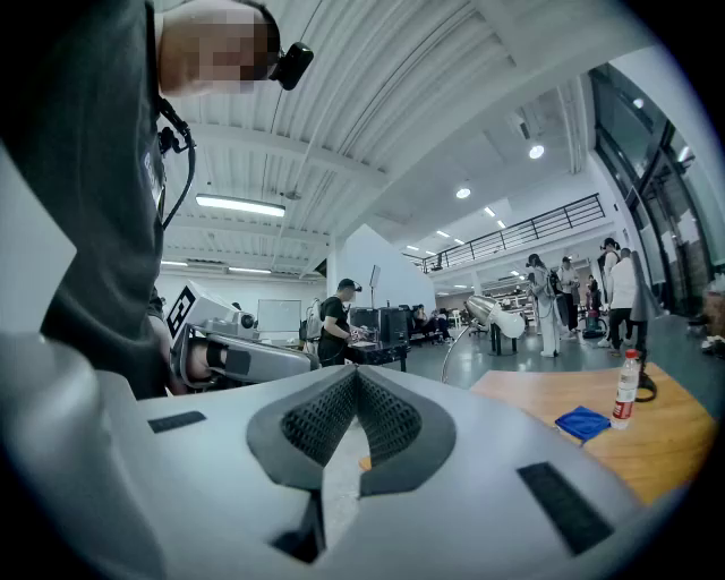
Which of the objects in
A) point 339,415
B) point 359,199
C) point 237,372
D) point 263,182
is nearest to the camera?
point 339,415

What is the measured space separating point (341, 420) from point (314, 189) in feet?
8.45

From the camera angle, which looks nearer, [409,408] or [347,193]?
[409,408]

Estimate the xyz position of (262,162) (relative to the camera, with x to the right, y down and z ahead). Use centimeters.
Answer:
(-114.1, -142.8, 156.5)

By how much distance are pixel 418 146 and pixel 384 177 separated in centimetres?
59.2

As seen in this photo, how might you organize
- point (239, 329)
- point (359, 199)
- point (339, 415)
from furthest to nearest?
point (359, 199), point (239, 329), point (339, 415)

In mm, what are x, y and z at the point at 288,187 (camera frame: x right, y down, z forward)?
(-978, -1326, 2023)

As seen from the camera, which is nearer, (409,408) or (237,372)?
(409,408)

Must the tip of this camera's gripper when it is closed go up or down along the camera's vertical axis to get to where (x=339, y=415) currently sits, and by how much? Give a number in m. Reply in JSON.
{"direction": "down", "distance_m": 0.022}

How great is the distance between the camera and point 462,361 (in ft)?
8.29

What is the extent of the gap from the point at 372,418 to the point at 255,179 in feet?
8.56

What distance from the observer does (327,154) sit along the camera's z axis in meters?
1.56

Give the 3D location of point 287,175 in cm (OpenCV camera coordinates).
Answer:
(-91.7, -138.1, 181.9)

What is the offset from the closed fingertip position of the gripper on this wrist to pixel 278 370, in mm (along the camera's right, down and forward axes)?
(-58, 14, 12)

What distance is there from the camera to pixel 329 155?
1563 mm

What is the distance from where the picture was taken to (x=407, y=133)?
1402 mm

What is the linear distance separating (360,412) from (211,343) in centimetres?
15.0

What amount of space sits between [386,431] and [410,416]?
2.6 centimetres

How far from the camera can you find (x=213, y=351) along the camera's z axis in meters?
0.13

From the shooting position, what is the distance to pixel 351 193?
7.461ft

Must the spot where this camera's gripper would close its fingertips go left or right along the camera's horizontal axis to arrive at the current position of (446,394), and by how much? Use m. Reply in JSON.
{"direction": "right", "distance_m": 0.046}

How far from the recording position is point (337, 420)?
0.08 metres

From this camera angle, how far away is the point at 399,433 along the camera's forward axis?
0.219 feet

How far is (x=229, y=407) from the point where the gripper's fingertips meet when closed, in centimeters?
7.4

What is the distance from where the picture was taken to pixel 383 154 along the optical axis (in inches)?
67.03

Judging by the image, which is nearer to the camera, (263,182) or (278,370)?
(278,370)

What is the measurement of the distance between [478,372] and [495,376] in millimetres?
1655
